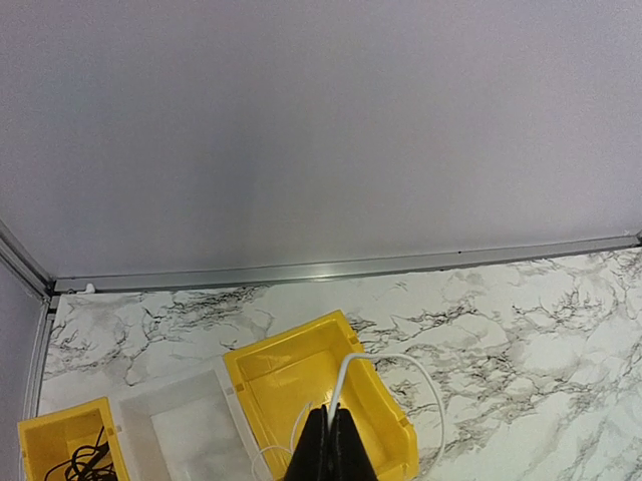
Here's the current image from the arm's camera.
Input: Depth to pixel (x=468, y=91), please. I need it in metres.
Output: 0.263 metres
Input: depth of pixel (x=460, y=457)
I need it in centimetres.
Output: 30.2 centimetres
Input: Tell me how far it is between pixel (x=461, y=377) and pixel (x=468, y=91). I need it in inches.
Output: 12.2 inches
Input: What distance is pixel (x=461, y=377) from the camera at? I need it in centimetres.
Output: 36.0 centimetres
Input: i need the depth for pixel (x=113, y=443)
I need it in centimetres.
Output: 22.1 centimetres
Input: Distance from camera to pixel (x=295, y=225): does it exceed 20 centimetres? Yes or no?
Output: Yes
